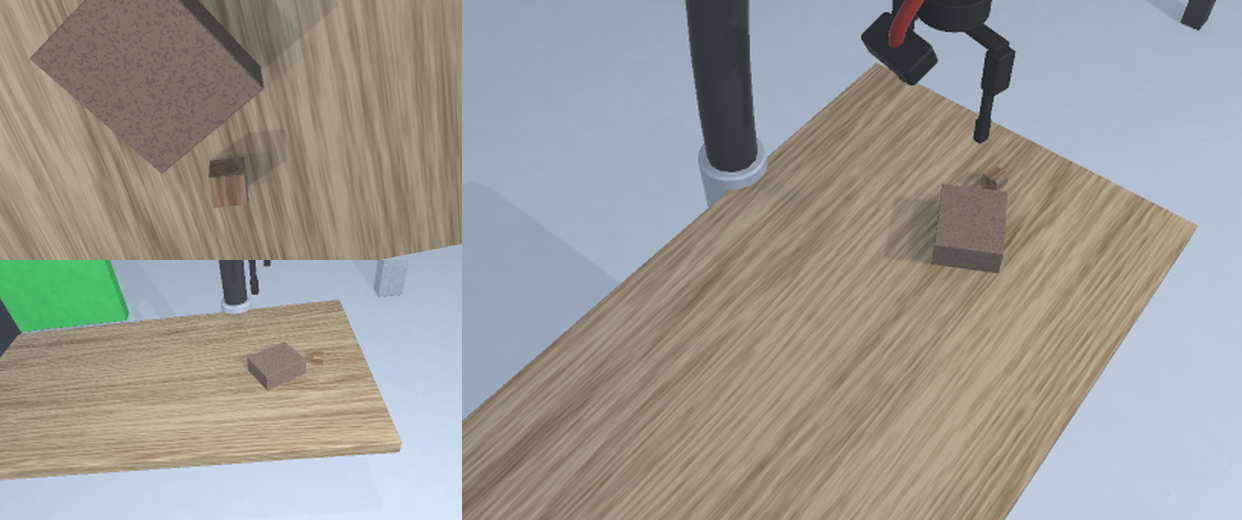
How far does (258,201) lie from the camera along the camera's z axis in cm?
35.2

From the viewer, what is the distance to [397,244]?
0.368 metres

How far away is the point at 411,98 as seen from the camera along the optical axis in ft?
1.043

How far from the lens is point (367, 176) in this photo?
34.3 cm
